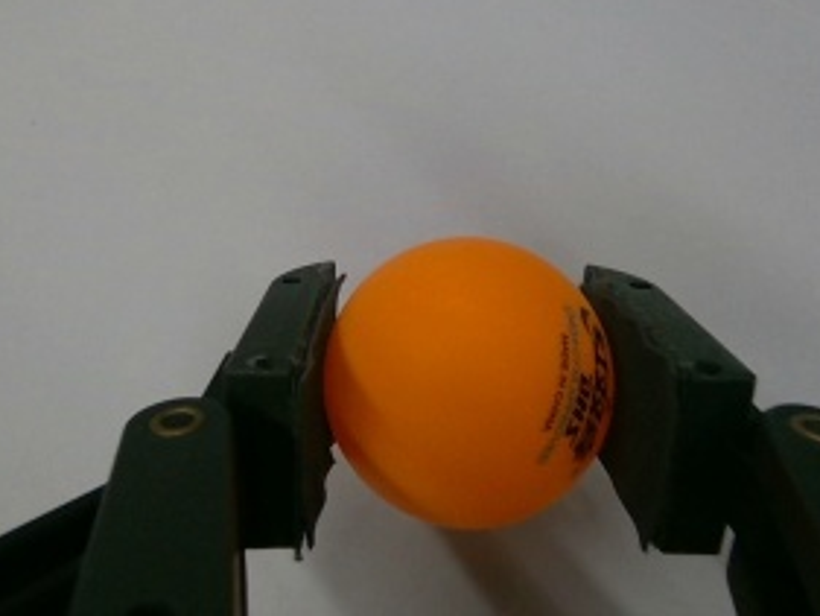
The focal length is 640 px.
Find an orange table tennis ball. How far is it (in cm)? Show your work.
Position in the image: (468, 366)
Edges: (368, 280), (570, 483)
Size in the image = √((570 - 368)² + (483 - 280)²) = 286 px
True size ≈ 3.3 cm
Distance from the camera = focal length · true size / size in the image = 640 · 3.3 / 286 = 7.4 cm
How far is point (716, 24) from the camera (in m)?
0.17
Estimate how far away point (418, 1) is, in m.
0.18
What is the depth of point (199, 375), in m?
0.14
